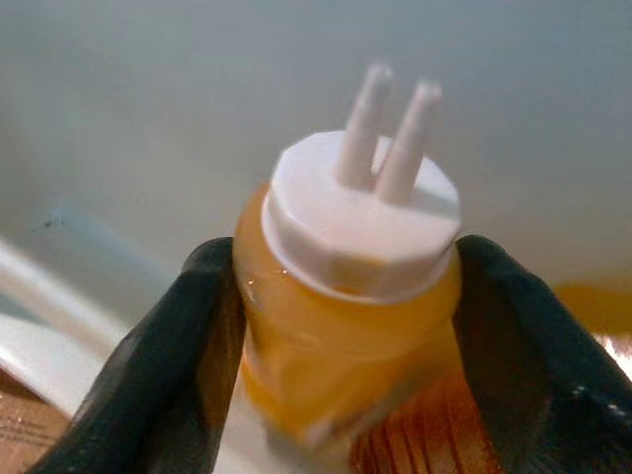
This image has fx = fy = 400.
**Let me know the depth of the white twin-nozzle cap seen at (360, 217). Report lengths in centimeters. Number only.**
6.5

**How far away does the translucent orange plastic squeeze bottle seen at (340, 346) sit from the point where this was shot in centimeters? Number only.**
6.6

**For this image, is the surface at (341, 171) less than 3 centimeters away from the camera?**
no

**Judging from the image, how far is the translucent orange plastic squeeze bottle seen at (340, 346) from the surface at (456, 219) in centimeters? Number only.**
3.0

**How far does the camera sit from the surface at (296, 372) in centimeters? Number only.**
7.9

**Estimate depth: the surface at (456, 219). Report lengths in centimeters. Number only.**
7.0

